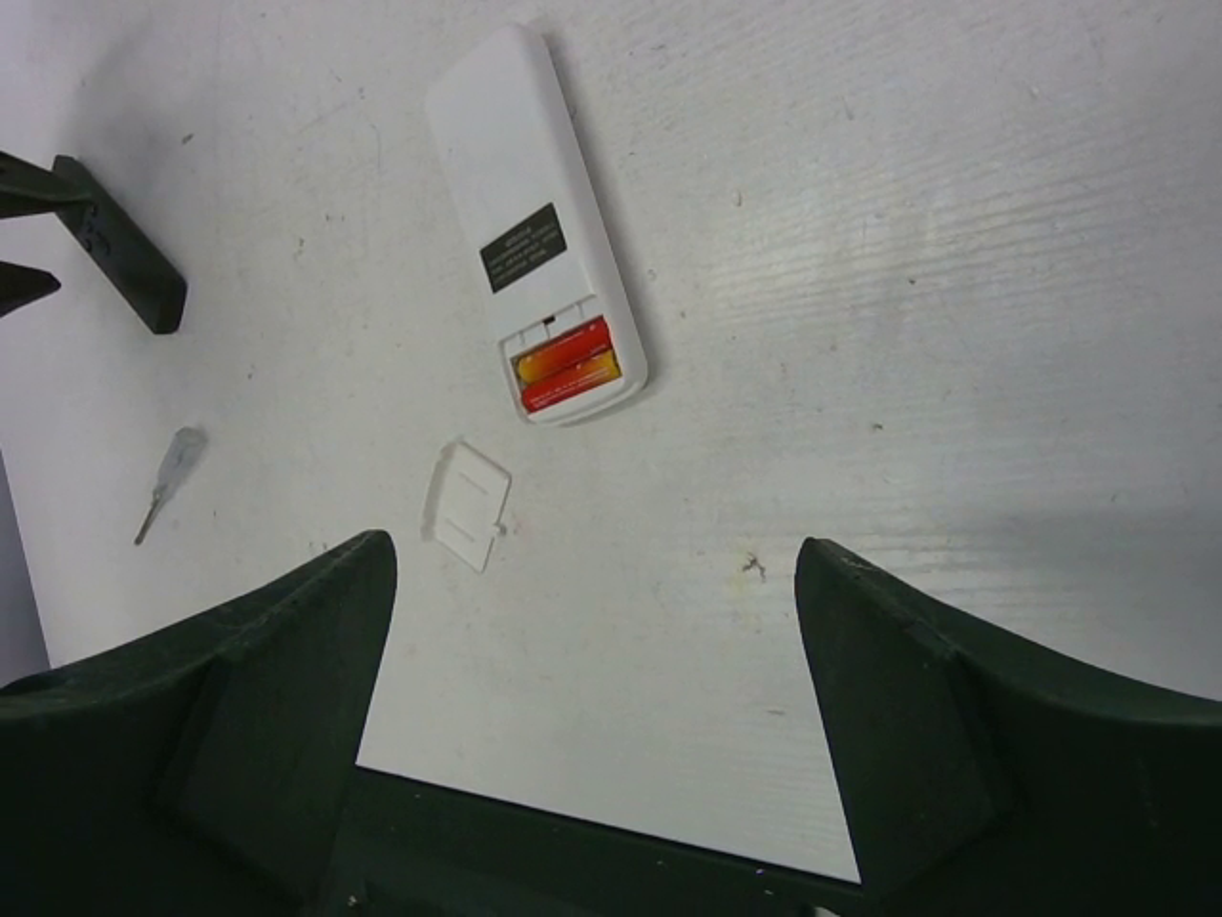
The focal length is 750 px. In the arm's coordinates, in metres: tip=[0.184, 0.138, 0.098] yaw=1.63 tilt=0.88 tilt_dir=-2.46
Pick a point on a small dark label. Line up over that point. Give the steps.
Small dark label: at (531, 243)
Where the gripper would land: (789, 467)
Offset right in the picture ≈ -0.086 m
Offset up in the picture ≈ 0.069 m
Picture right, in the arm's axes = (cos(yaw), sin(yaw)) = (cos(1.63), sin(1.63)) = (-0.059, 0.998)
Picture up, in the arm's axes = (-sin(yaw), cos(yaw)) = (-0.998, -0.059)
Move = offset right * picture right + offset up * picture up = -0.086 * (-0.059, 0.998) + 0.069 * (-0.998, -0.059) = (-0.064, -0.090) m
New position = tip + move = (0.184, 0.138) + (-0.064, -0.090) = (0.120, 0.048) m
Length of the move = sqrt((-0.064)^2 + (-0.090)^2) = 0.110 m
Lined up already (within 0.02 m)? 0.110 >= 0.02, so no
